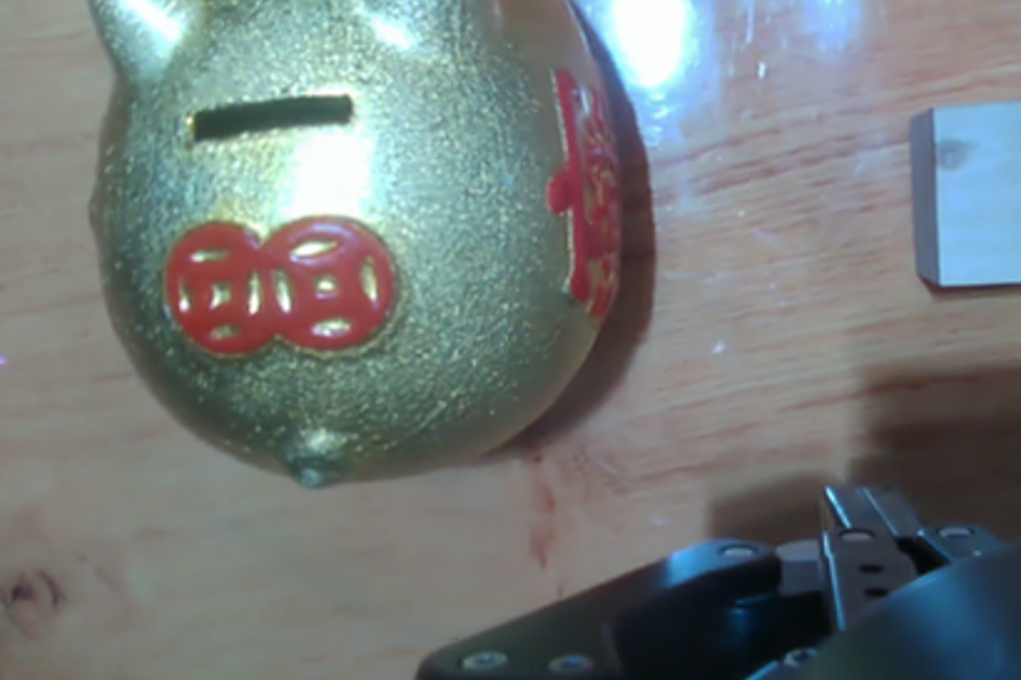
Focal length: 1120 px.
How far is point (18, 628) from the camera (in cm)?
38.4
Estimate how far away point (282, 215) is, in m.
0.241
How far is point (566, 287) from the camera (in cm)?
27.2
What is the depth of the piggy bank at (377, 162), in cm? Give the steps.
True size ≈ 12.5 cm
Endpoints: (90, 210), (608, 124)
Size in pixels = √((608 − 90)² + (210 − 124)²) = 525 px
Depth = focal length × true size ÷ size in pixels = 1120 × 12.5 ÷ 525 = 26.7 cm
